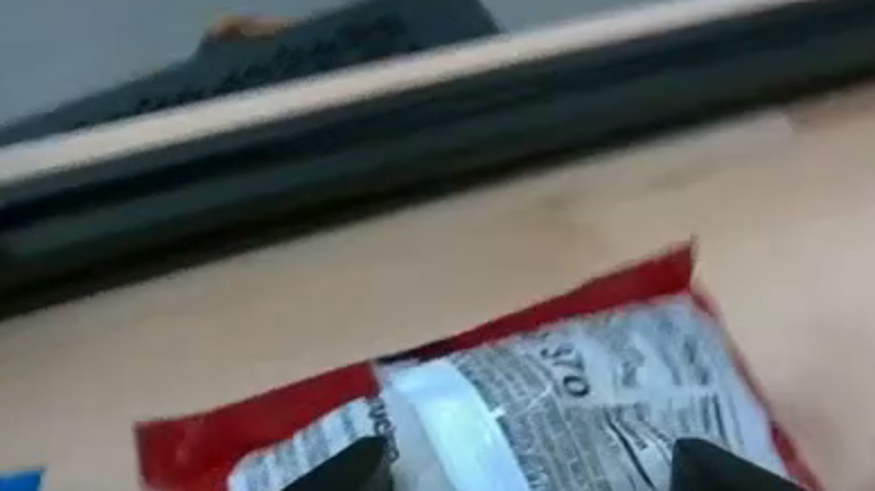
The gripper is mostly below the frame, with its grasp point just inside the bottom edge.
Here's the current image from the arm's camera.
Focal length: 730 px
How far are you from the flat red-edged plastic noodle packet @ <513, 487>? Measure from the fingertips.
0.6 cm
